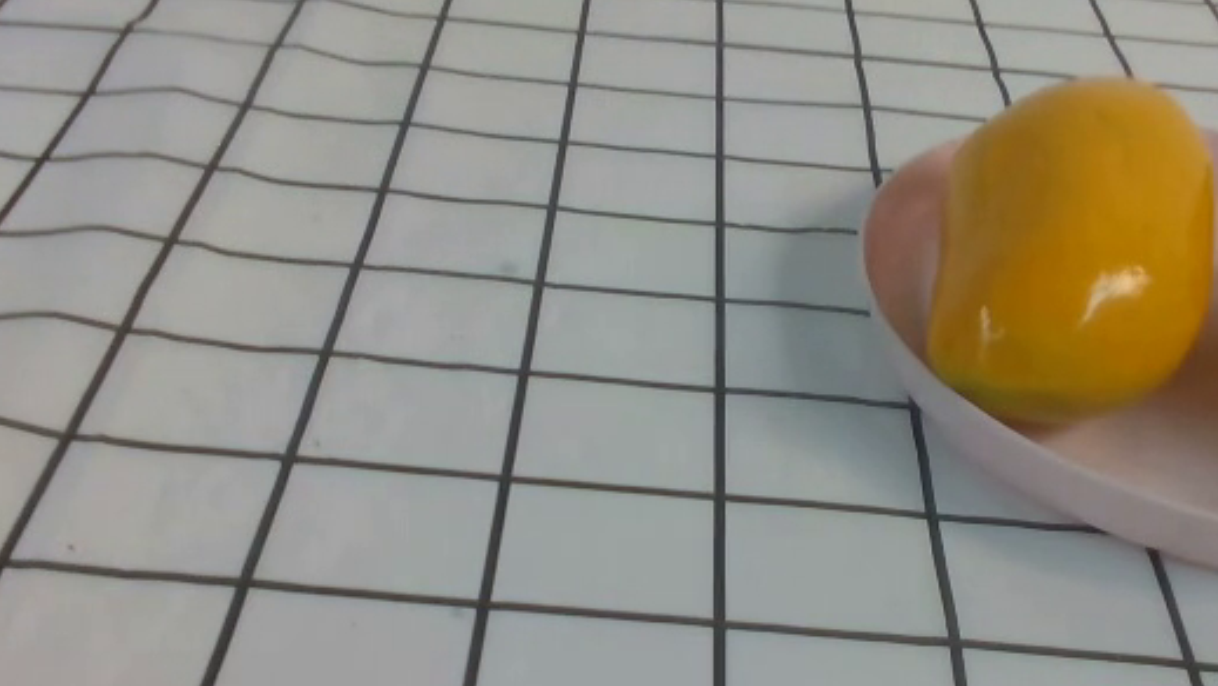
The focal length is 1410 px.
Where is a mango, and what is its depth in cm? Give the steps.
Location: (1073, 259)
Opposite edges: (945, 234), (1213, 269)
Size in the image = √((1213 − 945)² + (269 − 234)²) = 270 px
Real size ≈ 6.0 cm
Depth = focal length × real size ÷ size in the image = 1410 × 6.0 ÷ 270 = 31.3 cm
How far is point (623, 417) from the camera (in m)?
0.344
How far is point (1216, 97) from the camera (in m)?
0.499
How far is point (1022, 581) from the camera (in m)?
0.310
